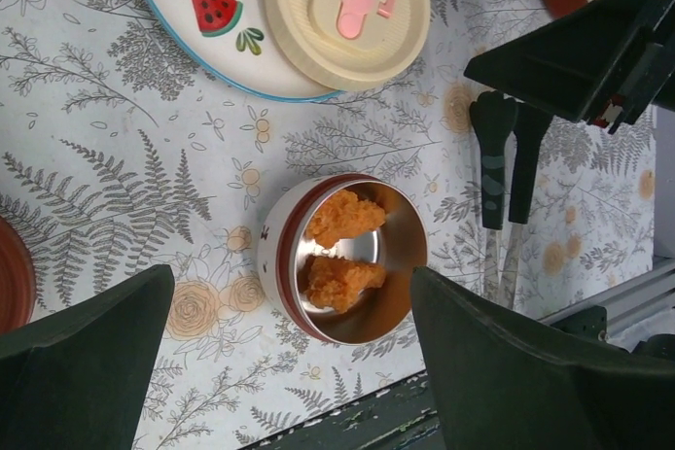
> Tell me the sideways distance I'd have to cover to line up with the low steel bowl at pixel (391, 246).
a) 74 mm to the right
b) 74 mm to the left
a)
> Lateral shift needed to align the end effector with the cream lid at pixel (348, 27)?
a) 35 mm to the left
b) 35 mm to the right
b)
> Give me the depth of the cream lid at pixel (348, 27).
a) 272 mm
b) 131 mm
a)
> Would the gripper still be short of the low steel bowl after advancing 160 mm in the direction it points?
a) Yes
b) No
b)
